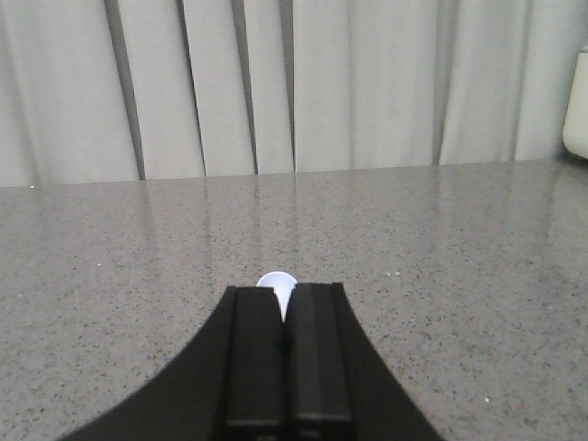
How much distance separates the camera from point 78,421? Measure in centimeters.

26.1 centimetres

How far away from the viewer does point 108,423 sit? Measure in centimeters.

6.4 centimetres

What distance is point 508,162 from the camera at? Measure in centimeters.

73.5 centimetres

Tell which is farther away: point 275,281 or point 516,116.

Point 516,116

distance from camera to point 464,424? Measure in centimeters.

25.0 centimetres

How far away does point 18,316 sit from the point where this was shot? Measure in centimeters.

36.7 centimetres

